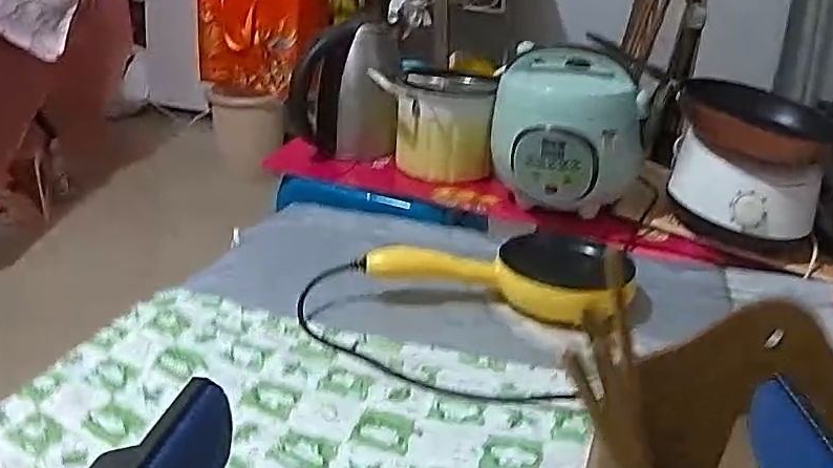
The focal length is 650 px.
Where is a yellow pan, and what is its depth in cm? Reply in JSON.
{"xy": [545, 275], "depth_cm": 65.1}
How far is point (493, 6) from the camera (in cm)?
205.2
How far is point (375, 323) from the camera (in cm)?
59.6
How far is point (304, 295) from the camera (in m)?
0.604
